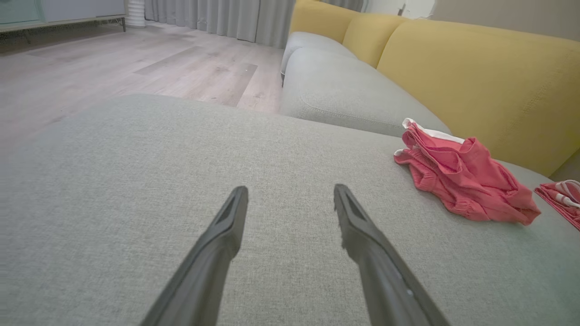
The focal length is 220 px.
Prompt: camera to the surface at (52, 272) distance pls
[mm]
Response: 152 mm

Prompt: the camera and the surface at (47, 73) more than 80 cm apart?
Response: yes

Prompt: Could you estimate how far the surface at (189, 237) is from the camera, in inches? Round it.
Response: 8 in

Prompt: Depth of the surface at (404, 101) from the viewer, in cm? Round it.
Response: 81 cm

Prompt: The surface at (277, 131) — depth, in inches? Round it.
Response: 15 in

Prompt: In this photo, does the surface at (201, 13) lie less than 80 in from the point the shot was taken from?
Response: no

